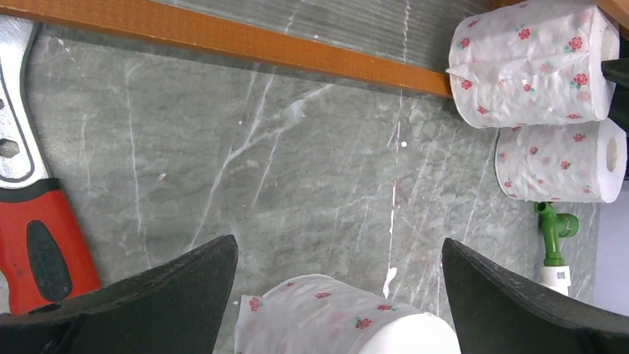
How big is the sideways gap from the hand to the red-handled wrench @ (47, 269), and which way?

Left 14.4 centimetres

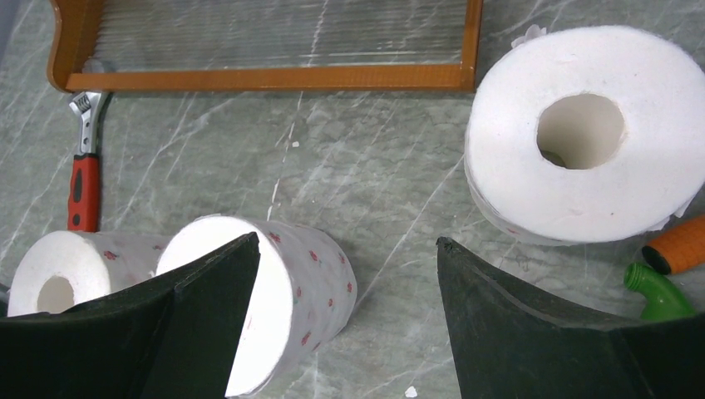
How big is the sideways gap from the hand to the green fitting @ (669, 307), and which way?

Right 20.7 centimetres

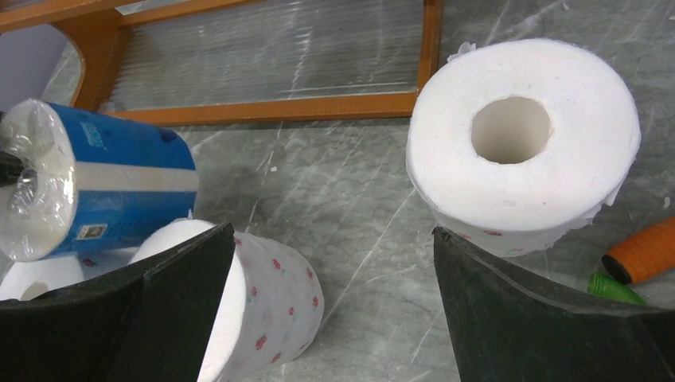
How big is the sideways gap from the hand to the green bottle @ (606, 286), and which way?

Right 17.8 centimetres

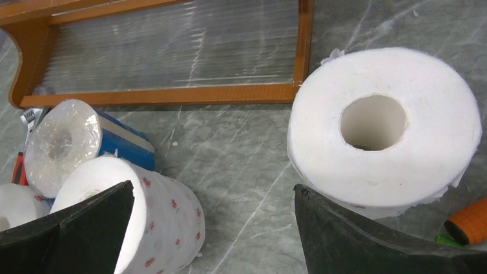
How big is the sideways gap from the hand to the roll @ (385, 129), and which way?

Right 11.9 centimetres

